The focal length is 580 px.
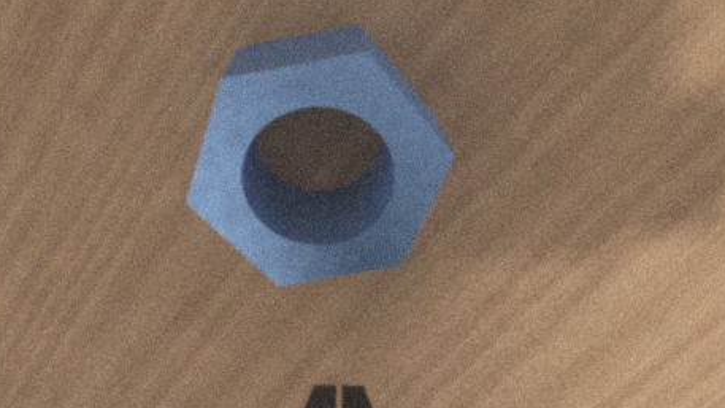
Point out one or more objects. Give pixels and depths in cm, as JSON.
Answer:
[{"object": "nut", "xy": [306, 218], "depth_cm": 9.0}]

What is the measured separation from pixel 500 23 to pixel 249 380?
3.22 inches

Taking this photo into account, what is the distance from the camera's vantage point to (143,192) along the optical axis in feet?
0.316

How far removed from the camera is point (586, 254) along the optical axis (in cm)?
10.8

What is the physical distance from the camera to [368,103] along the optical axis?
74mm

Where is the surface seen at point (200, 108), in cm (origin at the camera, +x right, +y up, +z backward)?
(-2.5, 1.5, -9.0)

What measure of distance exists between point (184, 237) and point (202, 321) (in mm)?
19

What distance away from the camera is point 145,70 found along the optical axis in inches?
3.41

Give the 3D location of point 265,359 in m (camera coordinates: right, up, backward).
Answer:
(-0.019, -0.030, -0.115)

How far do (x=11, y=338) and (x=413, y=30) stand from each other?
0.306ft

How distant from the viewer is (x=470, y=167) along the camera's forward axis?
9.8 cm

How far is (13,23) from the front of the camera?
0.269 ft

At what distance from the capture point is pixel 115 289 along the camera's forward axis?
10.5 cm

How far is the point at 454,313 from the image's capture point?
0.112 metres
